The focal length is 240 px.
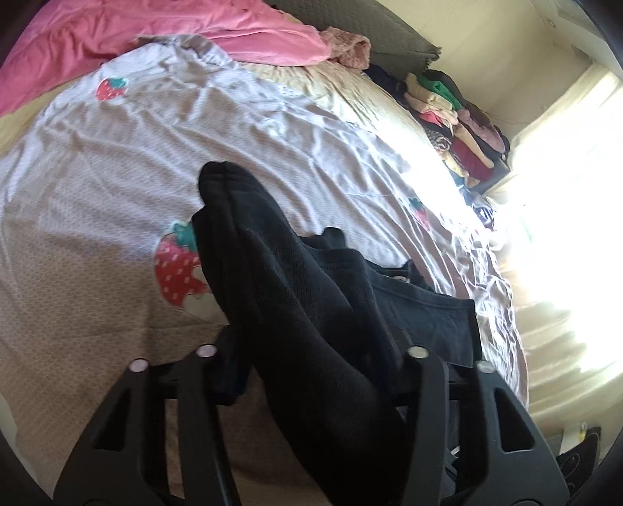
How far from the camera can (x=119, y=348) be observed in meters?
0.107

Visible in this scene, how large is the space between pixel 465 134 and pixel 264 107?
1652 millimetres

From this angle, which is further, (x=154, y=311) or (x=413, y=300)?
(x=413, y=300)

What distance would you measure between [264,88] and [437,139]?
138.1cm

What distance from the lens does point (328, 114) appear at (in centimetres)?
42.2

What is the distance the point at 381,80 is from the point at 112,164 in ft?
5.714

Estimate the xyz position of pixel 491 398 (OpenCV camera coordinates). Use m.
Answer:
(0.056, 0.046, 0.047)

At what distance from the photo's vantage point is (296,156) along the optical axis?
286 mm

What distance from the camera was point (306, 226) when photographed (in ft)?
0.809

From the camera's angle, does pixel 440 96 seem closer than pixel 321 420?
No

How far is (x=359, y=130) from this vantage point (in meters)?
0.460

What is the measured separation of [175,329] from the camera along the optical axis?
0.137m

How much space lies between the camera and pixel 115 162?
0.527ft

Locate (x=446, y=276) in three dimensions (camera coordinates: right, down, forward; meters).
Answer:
(0.233, 0.049, 0.367)

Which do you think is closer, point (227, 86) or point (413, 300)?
point (413, 300)

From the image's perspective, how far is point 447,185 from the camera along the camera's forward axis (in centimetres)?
72.9

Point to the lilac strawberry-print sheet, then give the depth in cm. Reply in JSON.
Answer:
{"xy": [117, 195], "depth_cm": 15.0}

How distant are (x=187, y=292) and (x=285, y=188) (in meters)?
0.153
